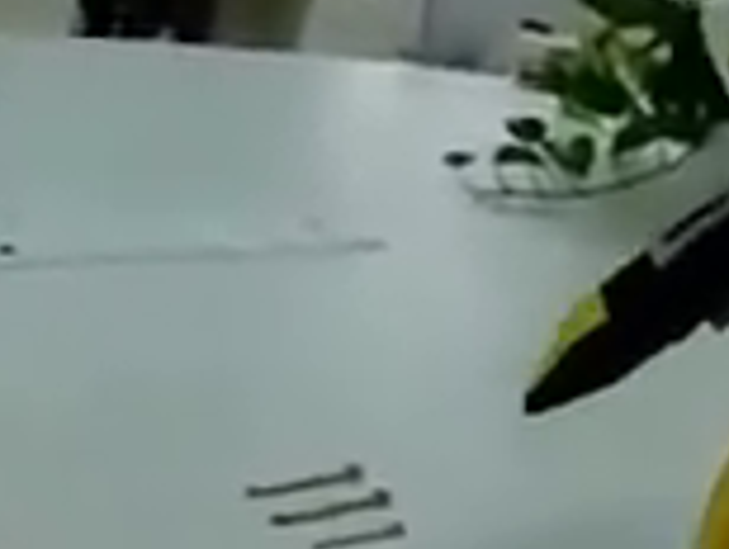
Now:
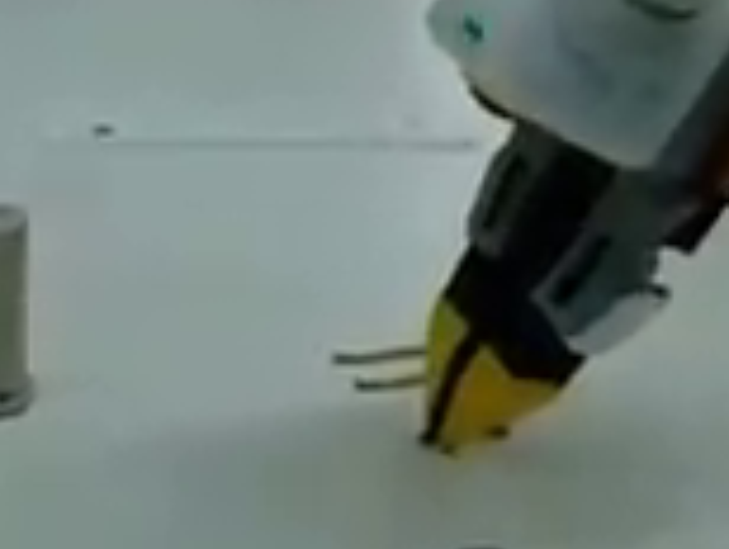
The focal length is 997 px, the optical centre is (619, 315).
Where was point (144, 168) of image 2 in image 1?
[50, 288]
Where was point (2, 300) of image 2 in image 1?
out of view
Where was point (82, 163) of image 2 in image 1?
out of view
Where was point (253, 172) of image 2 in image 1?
[160, 288]
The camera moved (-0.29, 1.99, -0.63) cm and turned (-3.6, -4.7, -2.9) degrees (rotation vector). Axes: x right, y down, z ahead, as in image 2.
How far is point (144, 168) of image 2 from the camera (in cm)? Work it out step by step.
Match in image 1: (50, 288)
Lens distortion: too large to triangulate
Depth by eye ≈ 47.3 cm
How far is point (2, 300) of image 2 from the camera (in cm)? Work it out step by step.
Match in image 1: out of view, so can't triangulate
Depth by eye ≈ 26.4 cm
